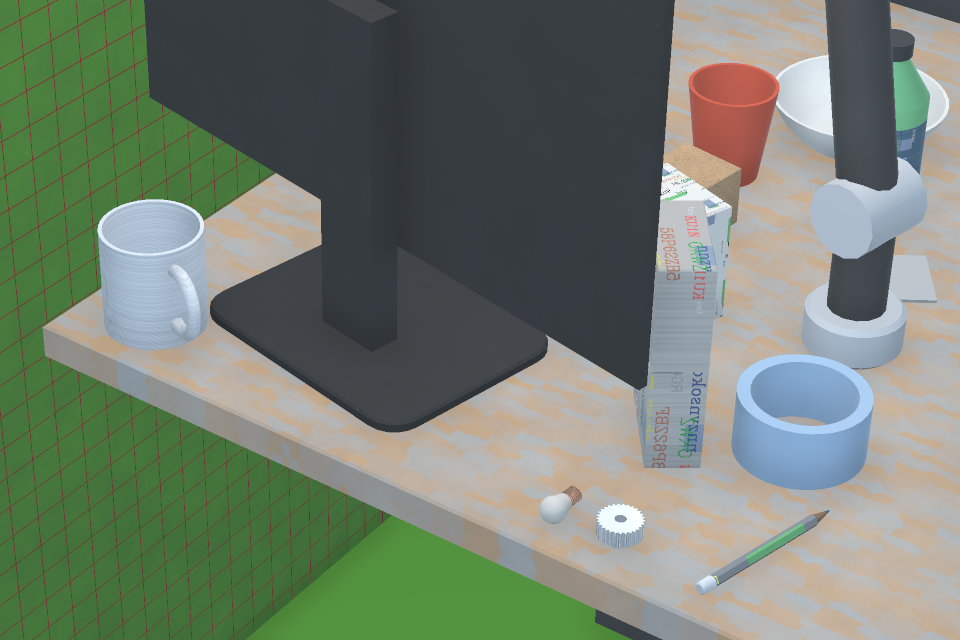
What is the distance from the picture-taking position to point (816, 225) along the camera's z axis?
72.38 inches

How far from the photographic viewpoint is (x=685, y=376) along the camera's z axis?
68.01 inches

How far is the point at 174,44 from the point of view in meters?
1.95

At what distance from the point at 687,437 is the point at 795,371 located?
103 mm

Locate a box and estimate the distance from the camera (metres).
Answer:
[679,339], 1.710 metres

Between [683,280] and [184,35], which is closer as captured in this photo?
[683,280]

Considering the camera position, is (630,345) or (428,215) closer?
(630,345)

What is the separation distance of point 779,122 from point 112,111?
2.136 feet

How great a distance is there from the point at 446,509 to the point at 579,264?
7.59 inches

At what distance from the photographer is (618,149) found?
1.61 m

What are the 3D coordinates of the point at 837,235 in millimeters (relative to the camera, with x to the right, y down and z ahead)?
(257, -61, 1826)

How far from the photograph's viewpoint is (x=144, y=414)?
263.3 centimetres

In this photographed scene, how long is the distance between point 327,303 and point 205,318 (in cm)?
9.4

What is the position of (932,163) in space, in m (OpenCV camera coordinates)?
(0.378, -0.131, 2.126)

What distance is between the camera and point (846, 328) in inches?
73.15

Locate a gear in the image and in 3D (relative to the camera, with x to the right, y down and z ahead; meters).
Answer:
[620,526], at (0.094, 0.138, 1.697)

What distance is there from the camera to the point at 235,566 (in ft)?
9.48

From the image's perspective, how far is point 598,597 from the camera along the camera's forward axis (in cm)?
168.3

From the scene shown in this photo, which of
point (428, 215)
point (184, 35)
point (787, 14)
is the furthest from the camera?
point (787, 14)
